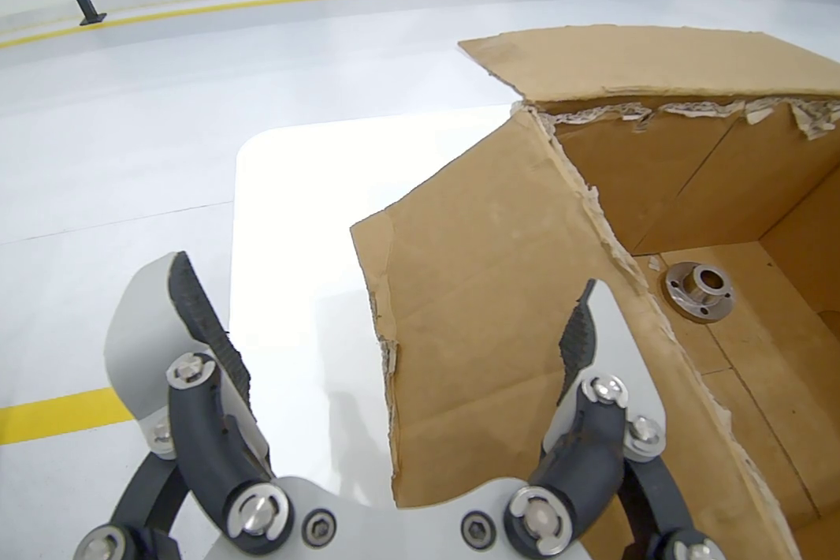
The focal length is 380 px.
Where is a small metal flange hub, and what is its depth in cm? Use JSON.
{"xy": [698, 291], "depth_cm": 29.9}
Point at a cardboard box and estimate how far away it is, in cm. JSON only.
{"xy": [761, 158], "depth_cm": 25.7}
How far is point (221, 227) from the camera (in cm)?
120.1
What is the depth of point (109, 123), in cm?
149.5
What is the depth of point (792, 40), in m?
2.180
